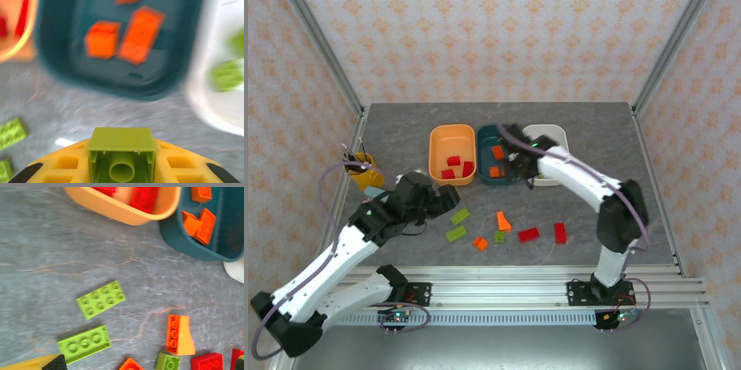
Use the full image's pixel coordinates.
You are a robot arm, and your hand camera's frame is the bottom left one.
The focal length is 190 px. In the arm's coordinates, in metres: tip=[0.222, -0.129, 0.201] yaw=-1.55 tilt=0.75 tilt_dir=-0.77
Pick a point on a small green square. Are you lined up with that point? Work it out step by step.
Small green square: pixel (168, 364)
Where the gripper would land if it went straight down: (72, 325)
Offset right in the picture ≈ 0.141 m
Offset up in the picture ≈ -0.071 m
Picture right, in the arm's axes = (cos(yaw), sin(yaw)) = (cos(-1.55), sin(-1.55)) = (0.021, -1.000)
Picture up, in the arm's axes = (-sin(yaw), cos(yaw)) = (1.000, 0.021)
Move = offset right × picture right + offset up × picture up = 0.141 × (0.021, -1.000) + (-0.071) × (1.000, 0.021) = (-0.068, -0.142) m
Goal = tip + move = (0.222, -0.129) + (-0.068, -0.142) = (0.154, -0.271) m
Length of the move = √((-0.068)² + (-0.142)²) = 0.157 m
Lined up (within 0.02 m)? 0.157 ≥ 0.02, so no
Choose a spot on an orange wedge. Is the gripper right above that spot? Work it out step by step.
Orange wedge: pixel (179, 334)
Where the gripper would land if it went straight down: (72, 325)
Offset right in the picture ≈ 0.156 m
Offset up in the picture ≈ -0.024 m
Picture right, in the arm's axes = (cos(yaw), sin(yaw)) = (cos(-1.55), sin(-1.55)) = (0.021, -1.000)
Picture up, in the arm's axes = (-sin(yaw), cos(yaw)) = (1.000, 0.021)
Move = offset right × picture right + offset up × picture up = 0.156 × (0.021, -1.000) + (-0.024) × (1.000, 0.021) = (-0.021, -0.157) m
Goal = tip + move = (0.222, -0.129) + (-0.021, -0.157) = (0.201, -0.286) m
Length of the move = √((-0.021)² + (-0.157)²) = 0.158 m
Lined up (within 0.02 m)? 0.158 ≥ 0.02, so no
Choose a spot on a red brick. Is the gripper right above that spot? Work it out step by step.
Red brick: pixel (208, 364)
Where the gripper would land if it went straight down: (72, 325)
Offset right in the picture ≈ 0.233 m
Offset up in the picture ≈ -0.088 m
Picture right, in the arm's axes = (cos(yaw), sin(yaw)) = (cos(-1.55), sin(-1.55)) = (0.021, -1.000)
Picture up, in the arm's axes = (-sin(yaw), cos(yaw)) = (1.000, 0.021)
Move = offset right × picture right + offset up × picture up = 0.233 × (0.021, -1.000) + (-0.088) × (1.000, 0.021) = (-0.083, -0.235) m
Goal = tip + move = (0.222, -0.129) + (-0.083, -0.235) = (0.139, -0.364) m
Length of the move = √((-0.083)² + (-0.235)²) = 0.249 m
Lined up (within 0.02 m)? 0.249 ≥ 0.02, so no
